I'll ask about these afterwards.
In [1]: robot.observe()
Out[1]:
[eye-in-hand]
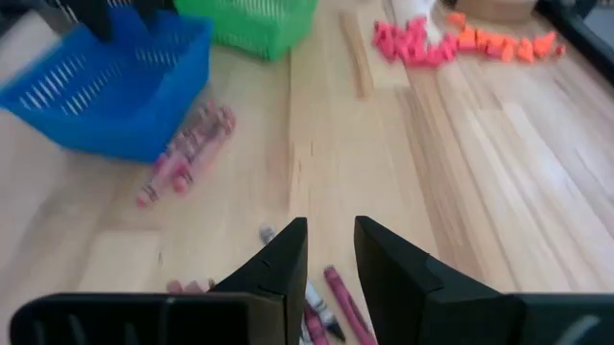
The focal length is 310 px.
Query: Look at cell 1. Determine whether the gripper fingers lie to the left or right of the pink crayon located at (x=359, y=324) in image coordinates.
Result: Left.
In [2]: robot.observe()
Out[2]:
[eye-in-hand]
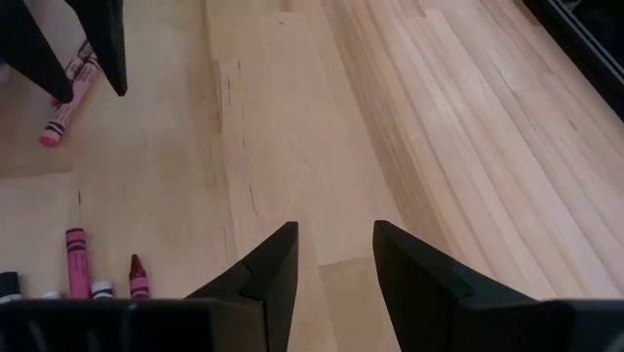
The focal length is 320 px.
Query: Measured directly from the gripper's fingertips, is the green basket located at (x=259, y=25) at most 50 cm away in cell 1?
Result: Yes.
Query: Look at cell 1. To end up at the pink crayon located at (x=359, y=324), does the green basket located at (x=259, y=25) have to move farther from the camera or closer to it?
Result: Closer.
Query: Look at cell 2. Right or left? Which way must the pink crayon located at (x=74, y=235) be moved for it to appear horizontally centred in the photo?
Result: Right.
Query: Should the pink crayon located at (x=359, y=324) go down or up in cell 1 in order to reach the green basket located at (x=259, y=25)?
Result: Up.
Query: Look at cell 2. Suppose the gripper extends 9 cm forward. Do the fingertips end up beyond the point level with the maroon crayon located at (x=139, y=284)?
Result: Yes.
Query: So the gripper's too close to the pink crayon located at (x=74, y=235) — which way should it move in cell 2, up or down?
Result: Up.
